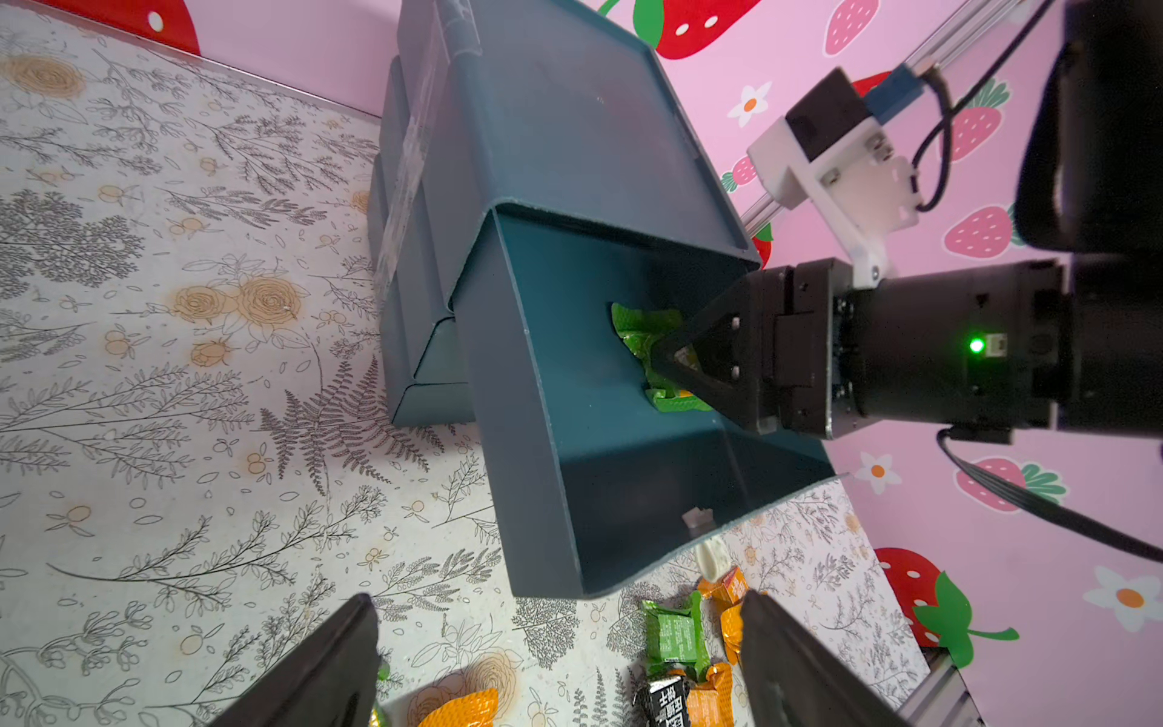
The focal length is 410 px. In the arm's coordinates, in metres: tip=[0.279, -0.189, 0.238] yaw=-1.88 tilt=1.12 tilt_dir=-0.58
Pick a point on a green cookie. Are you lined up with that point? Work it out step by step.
Green cookie: at (642, 332)
Spot straight below the gripper: (396, 641)
Gap right in the image: about 0.088 m
Gap up in the image: about 0.153 m
Image right, in the arm's axes = (cos(yaw), sin(yaw)) = (cos(-1.88), sin(-1.88)) = (-0.304, -0.953)
Image up, in the arm's axes = (-sin(yaw), cos(yaw)) = (0.953, -0.304)
Move = gap right * image right + gap up * image up = 0.088 * (-0.304, -0.953) + 0.153 * (0.953, -0.304) = (0.119, -0.130) m
Goal = tip + move = (0.279, -0.189) + (0.119, -0.130) = (0.398, -0.319) m
Distance to move = sqrt(0.119^2 + (-0.130)^2) = 0.176 m
Lined up (within 0.02 m)? 0.176 >= 0.02, so no
